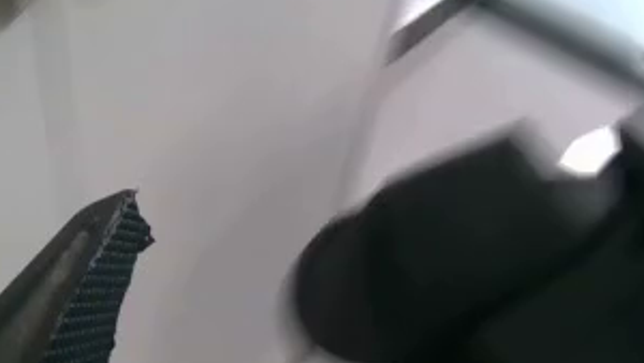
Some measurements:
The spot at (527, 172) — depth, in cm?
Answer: 32.1
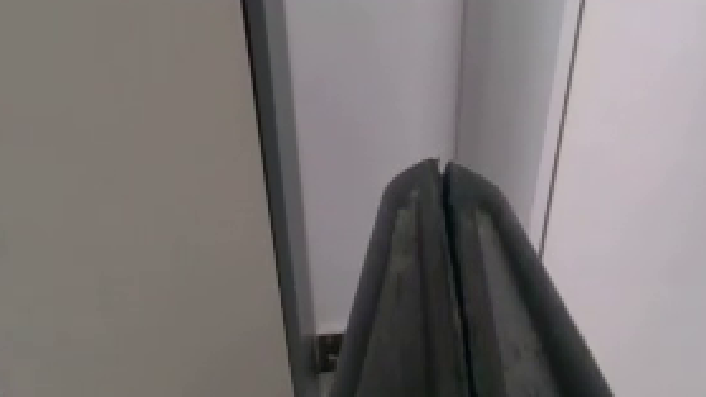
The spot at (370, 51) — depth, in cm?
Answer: 79.4
